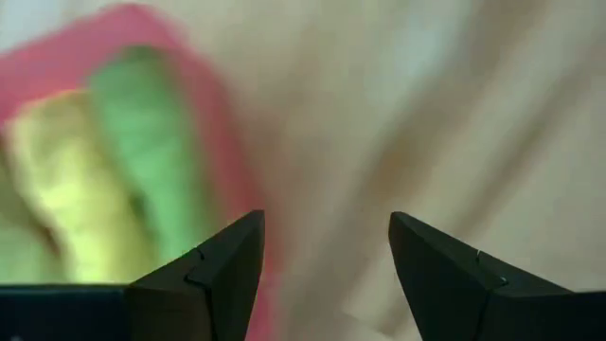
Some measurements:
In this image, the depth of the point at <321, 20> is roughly 20 centimeters.
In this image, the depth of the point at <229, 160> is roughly 21 centimeters.
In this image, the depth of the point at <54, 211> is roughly 19 centimeters.
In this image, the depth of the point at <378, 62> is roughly 20 centimeters.
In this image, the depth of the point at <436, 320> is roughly 8 centimeters.
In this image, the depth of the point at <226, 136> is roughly 21 centimeters.
